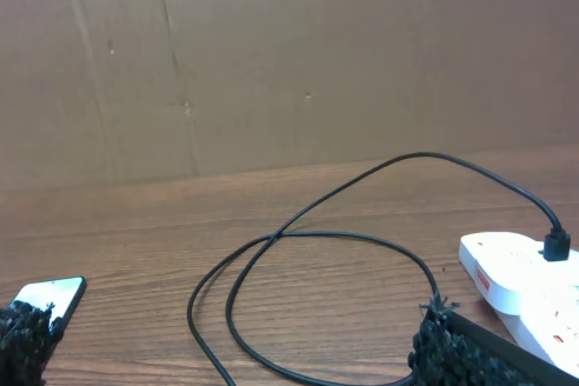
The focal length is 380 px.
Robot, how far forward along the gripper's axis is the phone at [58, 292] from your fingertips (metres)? ~0.253 m.
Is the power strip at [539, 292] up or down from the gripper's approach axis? Down.
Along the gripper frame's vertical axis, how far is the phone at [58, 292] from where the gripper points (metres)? Down: 0.207 m.
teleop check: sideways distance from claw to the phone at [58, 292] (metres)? Left: 0.195 m.
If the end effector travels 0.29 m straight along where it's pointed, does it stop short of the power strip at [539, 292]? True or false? False.
